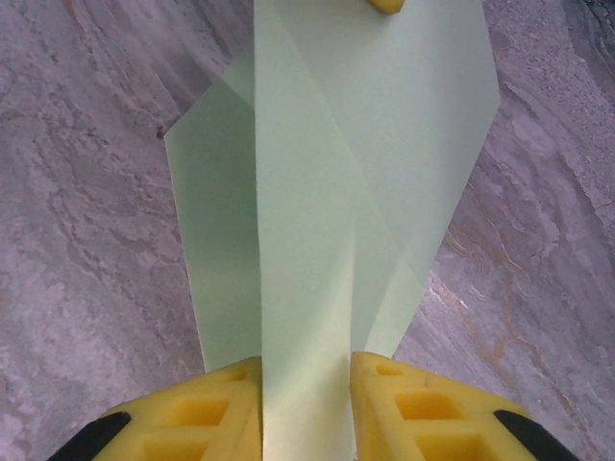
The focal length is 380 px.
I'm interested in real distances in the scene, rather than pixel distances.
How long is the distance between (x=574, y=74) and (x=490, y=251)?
0.378 feet

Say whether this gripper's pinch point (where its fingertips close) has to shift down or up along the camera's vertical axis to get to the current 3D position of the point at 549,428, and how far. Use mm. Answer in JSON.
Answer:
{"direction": "down", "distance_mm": 33}

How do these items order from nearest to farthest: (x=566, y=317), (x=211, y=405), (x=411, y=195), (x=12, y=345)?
(x=211, y=405) < (x=12, y=345) < (x=411, y=195) < (x=566, y=317)

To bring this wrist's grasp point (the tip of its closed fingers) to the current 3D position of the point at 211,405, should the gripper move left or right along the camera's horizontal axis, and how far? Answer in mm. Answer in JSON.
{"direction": "left", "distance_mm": 19}

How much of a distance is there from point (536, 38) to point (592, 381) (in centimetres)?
15.9

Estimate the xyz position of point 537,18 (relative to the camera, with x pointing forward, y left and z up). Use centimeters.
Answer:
(19.0, -11.7, 10.9)

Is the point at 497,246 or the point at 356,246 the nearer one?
the point at 356,246

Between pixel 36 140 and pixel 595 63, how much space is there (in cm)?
25.0

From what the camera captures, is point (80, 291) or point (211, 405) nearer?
point (211, 405)

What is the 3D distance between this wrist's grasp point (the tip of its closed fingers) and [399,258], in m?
0.047

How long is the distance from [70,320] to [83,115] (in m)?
0.062

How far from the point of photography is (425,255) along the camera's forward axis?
0.131 metres

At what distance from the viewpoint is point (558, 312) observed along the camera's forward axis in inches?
5.63

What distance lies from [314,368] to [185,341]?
0.040m

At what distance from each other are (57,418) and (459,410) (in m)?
0.094

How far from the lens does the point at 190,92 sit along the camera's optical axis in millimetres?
127

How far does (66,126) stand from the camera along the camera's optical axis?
0.113 metres

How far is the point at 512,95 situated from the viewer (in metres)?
0.169

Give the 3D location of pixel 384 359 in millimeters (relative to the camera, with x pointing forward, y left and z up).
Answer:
(85, -17, -29)

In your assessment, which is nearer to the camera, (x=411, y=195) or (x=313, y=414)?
(x=313, y=414)

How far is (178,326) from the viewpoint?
10.6 centimetres

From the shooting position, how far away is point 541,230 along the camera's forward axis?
15.2 centimetres

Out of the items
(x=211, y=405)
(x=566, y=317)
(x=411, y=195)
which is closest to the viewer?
(x=211, y=405)

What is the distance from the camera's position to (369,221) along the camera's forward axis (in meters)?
0.107

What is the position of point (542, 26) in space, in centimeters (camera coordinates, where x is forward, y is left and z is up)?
(18.9, -11.9, 10.4)

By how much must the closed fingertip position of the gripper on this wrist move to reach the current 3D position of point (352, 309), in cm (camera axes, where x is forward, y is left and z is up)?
(0.7, -1.1, 1.4)

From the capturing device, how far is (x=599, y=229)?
0.528 feet
